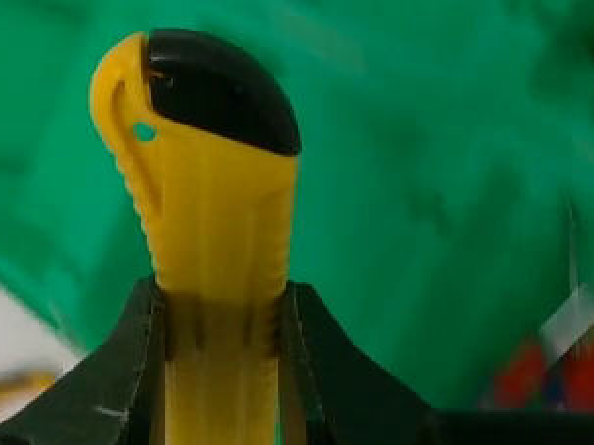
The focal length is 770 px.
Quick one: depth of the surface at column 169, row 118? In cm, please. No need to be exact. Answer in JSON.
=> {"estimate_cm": 11}
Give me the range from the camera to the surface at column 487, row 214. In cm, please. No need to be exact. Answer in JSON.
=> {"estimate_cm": 25}
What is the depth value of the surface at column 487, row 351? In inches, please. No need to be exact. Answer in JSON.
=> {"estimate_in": 11}
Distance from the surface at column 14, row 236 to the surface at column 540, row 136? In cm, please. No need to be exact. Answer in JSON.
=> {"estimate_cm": 28}
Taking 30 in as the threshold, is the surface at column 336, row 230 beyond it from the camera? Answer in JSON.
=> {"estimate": false}
